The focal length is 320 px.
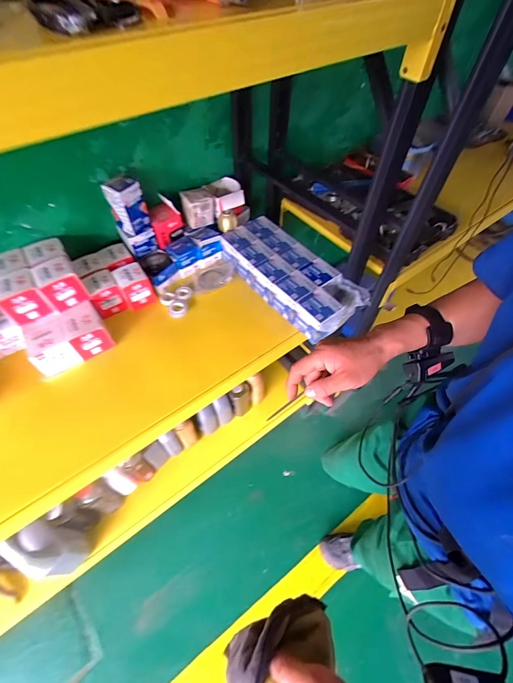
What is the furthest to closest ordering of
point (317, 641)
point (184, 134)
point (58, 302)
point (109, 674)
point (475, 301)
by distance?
point (109, 674)
point (184, 134)
point (58, 302)
point (475, 301)
point (317, 641)

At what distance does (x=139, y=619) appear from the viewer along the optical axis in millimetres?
1050

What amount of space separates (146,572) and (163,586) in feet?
0.252

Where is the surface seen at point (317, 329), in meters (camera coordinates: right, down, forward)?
(0.142, -0.028, 0.746)

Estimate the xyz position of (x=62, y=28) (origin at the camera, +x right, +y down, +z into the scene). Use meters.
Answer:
(-0.147, -0.237, 0.243)

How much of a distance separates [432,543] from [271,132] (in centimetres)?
102.6

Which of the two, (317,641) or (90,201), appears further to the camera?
(90,201)

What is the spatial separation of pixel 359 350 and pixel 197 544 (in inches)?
43.30

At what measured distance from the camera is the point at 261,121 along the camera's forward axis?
86.3cm

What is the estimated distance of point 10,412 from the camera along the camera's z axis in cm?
68.3

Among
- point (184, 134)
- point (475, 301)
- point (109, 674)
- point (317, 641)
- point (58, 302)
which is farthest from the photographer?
point (109, 674)

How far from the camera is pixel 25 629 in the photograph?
3.392 feet

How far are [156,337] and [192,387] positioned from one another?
0.536 ft

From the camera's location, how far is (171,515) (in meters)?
1.220

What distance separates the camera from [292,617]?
37.5 cm

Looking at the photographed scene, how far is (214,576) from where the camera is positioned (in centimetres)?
111.9

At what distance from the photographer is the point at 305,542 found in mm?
1192

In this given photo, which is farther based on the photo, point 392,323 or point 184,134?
point 184,134

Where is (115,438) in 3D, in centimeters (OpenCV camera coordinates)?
(-33.5, 23.1, 76.2)

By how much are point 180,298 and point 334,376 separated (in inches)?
22.35

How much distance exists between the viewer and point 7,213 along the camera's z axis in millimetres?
700

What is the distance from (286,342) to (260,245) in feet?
0.911

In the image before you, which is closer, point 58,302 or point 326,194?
point 58,302
